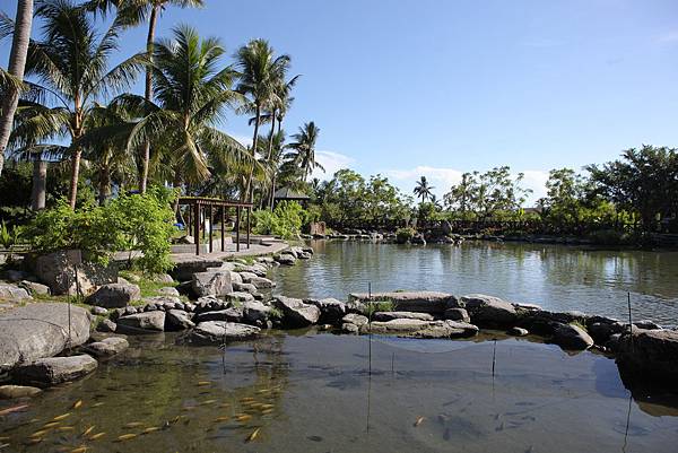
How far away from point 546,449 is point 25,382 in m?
6.44

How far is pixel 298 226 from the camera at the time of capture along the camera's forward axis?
36875 millimetres

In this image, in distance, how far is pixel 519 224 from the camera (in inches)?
1905

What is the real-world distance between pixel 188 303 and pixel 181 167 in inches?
336

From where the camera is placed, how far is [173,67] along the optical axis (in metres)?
18.1

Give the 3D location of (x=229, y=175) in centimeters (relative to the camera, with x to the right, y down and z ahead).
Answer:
(-674, -314, 3036)

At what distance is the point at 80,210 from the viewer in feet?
36.8

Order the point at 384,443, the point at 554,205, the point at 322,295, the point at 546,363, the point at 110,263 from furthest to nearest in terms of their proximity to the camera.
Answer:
the point at 554,205 → the point at 322,295 → the point at 110,263 → the point at 546,363 → the point at 384,443

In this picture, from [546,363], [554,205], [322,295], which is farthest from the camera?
[554,205]

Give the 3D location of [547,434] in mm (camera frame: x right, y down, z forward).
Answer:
(2340, 2334, 5516)

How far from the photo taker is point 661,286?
1694 cm

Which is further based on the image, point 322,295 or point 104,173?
point 104,173

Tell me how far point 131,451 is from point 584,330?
325 inches

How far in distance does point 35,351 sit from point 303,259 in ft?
57.8

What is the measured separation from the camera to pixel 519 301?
13.8 m

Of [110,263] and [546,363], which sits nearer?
[546,363]

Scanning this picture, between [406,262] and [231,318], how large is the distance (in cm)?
1563

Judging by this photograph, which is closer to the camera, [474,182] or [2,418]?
[2,418]

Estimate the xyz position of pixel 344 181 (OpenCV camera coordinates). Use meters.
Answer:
(0.55, -4.92, 53.50)

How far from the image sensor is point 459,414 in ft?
19.6

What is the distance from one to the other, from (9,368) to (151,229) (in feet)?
17.5

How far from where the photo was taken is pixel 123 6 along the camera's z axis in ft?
57.3

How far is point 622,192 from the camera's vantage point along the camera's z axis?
136 ft
